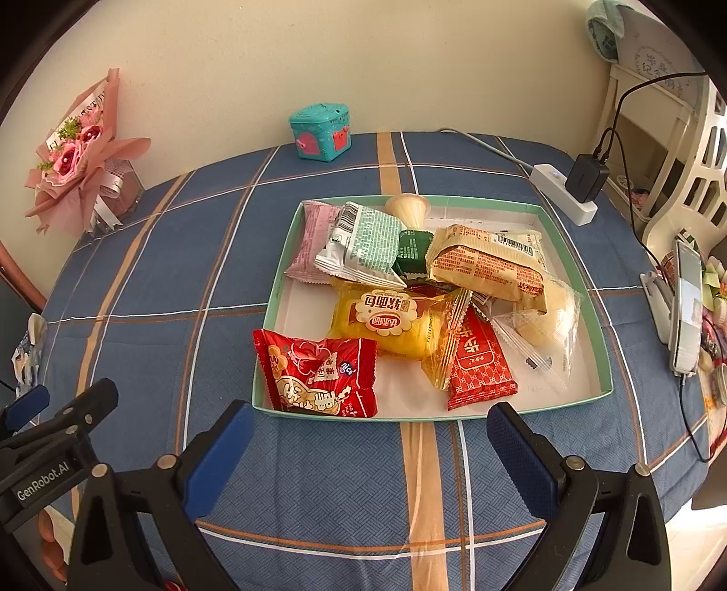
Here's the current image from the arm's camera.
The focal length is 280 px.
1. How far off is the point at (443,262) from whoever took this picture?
19.0 centimetres
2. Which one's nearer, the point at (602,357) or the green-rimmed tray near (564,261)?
the point at (602,357)
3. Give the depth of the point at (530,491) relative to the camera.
6.4 centimetres
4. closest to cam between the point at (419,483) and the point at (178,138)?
the point at (419,483)
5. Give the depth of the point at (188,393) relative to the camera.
21.5 centimetres
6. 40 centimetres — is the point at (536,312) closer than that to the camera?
yes
